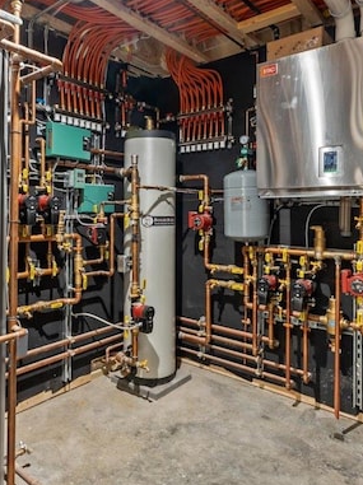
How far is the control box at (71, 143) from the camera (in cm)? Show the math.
Endpoints: (45, 135), (91, 135)
Actual size ≈ 34.2 cm
Size in pixels = 91 - 45 = 46 px
Focal length ≈ 360 px
Depth = focal length × actual size / size in pixels = 360 × 34.2 / 46 = 267.7 cm
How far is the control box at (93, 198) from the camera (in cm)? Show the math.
Endpoints: (77, 208), (114, 208)
Actual size ≈ 29.0 cm
Size in pixels = 114 - 77 = 37 px
Depth = focal length × actual size / size in pixels = 360 × 29.0 / 37 = 282.2 cm
